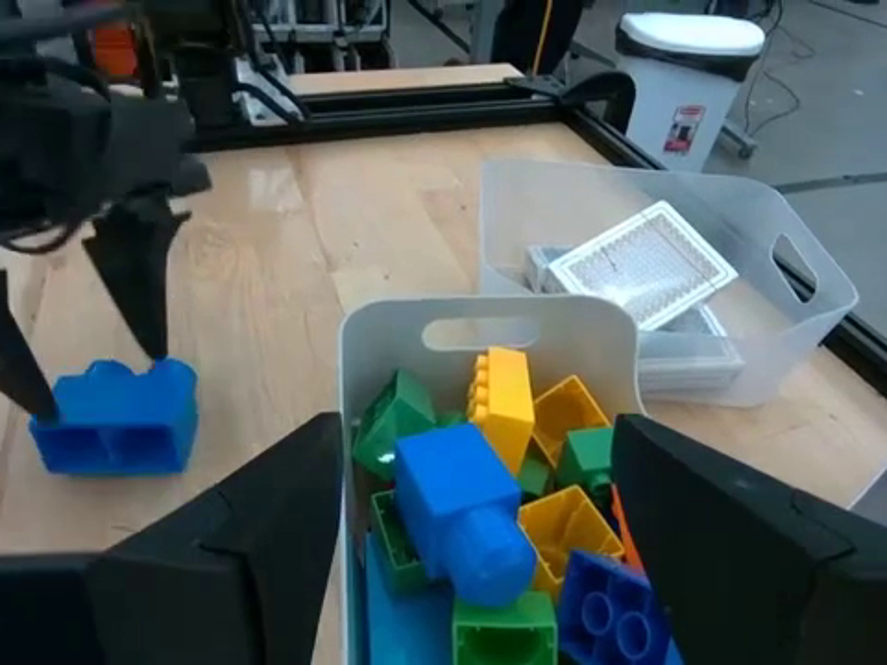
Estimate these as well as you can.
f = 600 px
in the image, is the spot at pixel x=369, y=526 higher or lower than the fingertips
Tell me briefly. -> In the image, the spot at pixel x=369, y=526 appears lower than the fingertips.
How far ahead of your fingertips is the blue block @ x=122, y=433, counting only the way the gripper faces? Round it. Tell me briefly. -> Estimated 15 centimeters.
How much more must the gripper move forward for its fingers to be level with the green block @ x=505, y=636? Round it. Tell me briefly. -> Roughly 4 centimeters.
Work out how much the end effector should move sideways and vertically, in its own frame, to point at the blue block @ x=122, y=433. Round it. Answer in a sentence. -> The alignment correction needed for the blue block @ x=122, y=433 in the gripper's own frame is 15 centimeters left and 8 centimeters down.
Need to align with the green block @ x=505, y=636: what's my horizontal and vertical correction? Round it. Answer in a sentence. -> Move the gripper 1 centimeter right and 9 centimeters down.
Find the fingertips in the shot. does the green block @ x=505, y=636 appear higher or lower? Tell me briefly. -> In the shot, the green block @ x=505, y=636 appears lower than the fingertips.
